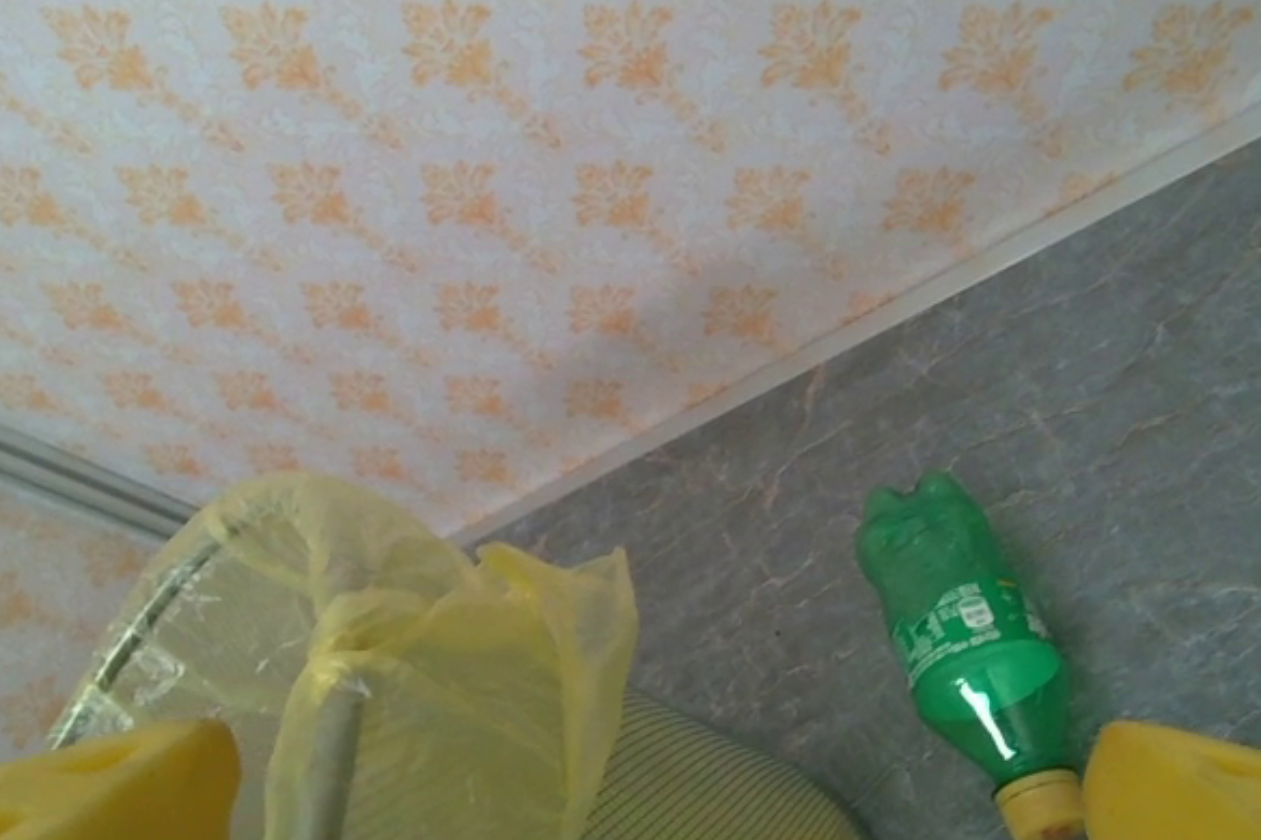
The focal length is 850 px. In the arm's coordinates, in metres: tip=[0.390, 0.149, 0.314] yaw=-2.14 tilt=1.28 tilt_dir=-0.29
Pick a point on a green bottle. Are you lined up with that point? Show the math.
Green bottle: at (964, 645)
Spot straight below the gripper: below the picture
Error right in the picture ≈ -0.056 m
Error up in the picture ≈ 0.123 m
Picture right, in the arm's axes = (cos(yaw), sin(yaw)) = (cos(-2.14), sin(-2.14)) = (-0.539, -0.842)
Picture up, in the arm's axes = (-sin(yaw), cos(yaw)) = (0.842, -0.539)
Move = error right × picture right + error up × picture up = -0.056 × (-0.539, -0.842) + 0.123 × (0.842, -0.539) = (0.134, -0.019) m
New position = tip + move = (0.390, 0.149) + (0.134, -0.019) = (0.524, 0.130) m
Length of the move = √(0.134² + (-0.019)²) = 0.135 m
Lined up (within 0.02 m)? 0.135 ≥ 0.02, so no
